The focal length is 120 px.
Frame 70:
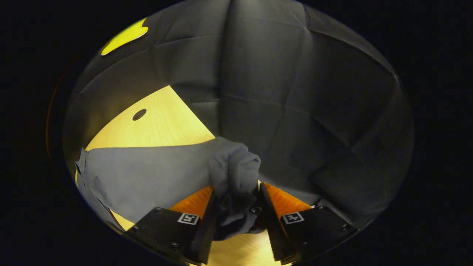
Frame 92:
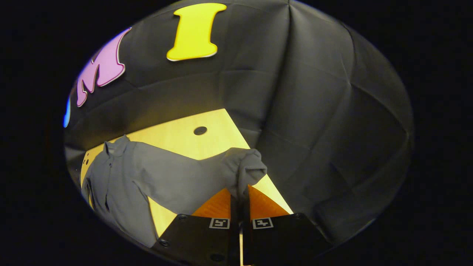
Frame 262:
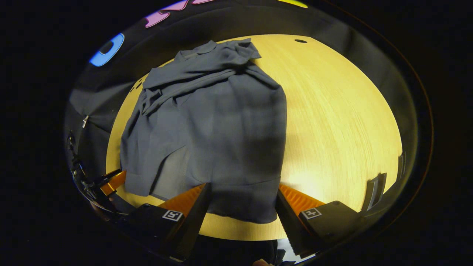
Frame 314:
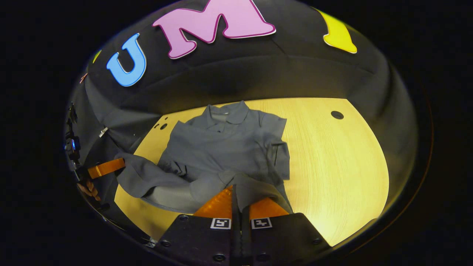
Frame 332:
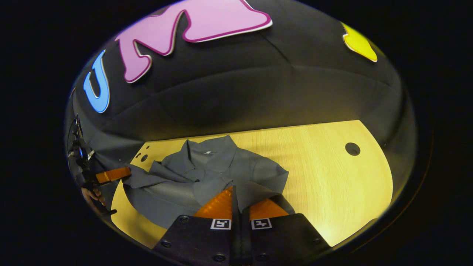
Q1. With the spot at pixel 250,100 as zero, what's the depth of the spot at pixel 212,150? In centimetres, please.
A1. Roughly 9.3 centimeters.

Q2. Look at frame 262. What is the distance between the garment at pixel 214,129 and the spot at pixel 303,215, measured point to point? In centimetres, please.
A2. Roughly 17.5 centimeters.

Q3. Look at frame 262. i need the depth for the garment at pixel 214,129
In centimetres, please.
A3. Roughly 18.8 centimeters.

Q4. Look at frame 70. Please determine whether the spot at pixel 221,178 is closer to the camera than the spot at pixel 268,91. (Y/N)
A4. Y.

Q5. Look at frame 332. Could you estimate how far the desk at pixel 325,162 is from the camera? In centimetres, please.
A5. Roughly 23.8 centimeters.

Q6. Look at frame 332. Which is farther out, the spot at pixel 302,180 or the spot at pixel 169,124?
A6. The spot at pixel 169,124.

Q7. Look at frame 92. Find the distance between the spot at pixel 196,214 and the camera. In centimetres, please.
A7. Roughly 7.2 centimeters.

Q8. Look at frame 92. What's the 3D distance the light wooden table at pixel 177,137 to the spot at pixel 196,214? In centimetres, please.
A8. Roughly 39.7 centimeters.

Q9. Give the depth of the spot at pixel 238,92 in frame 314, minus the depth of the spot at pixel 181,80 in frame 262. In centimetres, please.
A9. 23.0 centimeters.

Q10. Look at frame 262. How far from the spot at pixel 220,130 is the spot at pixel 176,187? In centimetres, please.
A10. Roughly 13.4 centimeters.

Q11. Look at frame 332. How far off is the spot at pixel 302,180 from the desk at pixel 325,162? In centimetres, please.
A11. Roughly 8.8 centimeters.

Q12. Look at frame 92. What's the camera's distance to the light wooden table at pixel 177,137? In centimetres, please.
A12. Roughly 41.2 centimeters.

